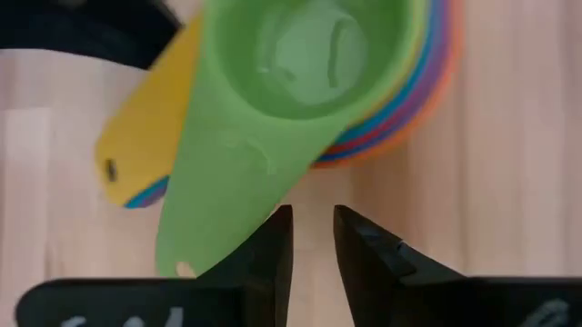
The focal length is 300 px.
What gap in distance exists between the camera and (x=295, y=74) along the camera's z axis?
3.83 inches

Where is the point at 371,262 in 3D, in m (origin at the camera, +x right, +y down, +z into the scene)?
(0.021, 0.024, 0.072)

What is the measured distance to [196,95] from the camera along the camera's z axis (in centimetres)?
9.2

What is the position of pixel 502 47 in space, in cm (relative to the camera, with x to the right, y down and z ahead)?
(9.9, -5.5, 13.5)

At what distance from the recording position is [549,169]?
0.422 ft

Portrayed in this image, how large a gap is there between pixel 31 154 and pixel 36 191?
27 mm

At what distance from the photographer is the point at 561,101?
0.421ft

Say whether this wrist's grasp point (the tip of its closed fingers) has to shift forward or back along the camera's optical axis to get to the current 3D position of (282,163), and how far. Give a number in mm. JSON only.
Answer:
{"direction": "back", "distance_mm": 24}

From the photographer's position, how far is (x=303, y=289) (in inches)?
6.13

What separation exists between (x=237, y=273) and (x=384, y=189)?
10.6 cm

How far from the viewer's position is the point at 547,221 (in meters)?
0.128

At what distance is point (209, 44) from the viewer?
0.289 feet

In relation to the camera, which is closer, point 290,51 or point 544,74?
point 290,51

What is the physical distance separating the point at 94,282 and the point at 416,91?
82 millimetres

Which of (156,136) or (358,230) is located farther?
(156,136)

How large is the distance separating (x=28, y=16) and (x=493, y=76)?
182 mm

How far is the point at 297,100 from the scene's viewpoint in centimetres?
9.7

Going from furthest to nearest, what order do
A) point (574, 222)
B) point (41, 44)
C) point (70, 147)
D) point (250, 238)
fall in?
point (70, 147)
point (574, 222)
point (41, 44)
point (250, 238)

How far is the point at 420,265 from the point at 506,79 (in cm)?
11.8

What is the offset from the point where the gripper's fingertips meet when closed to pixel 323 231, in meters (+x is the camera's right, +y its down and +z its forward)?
(0.008, 0.016, 0.045)

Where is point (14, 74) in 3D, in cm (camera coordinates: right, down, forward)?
(-20.3, -6.8, 21.6)

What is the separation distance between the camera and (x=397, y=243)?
0.073 m

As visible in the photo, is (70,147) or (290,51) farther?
(70,147)

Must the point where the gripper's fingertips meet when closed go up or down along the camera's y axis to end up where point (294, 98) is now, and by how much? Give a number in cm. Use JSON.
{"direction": "up", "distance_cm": 4.1}

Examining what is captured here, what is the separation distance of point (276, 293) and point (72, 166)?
0.200m

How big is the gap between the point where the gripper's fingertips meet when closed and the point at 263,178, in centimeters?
3.1

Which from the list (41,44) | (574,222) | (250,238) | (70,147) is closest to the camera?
(250,238)
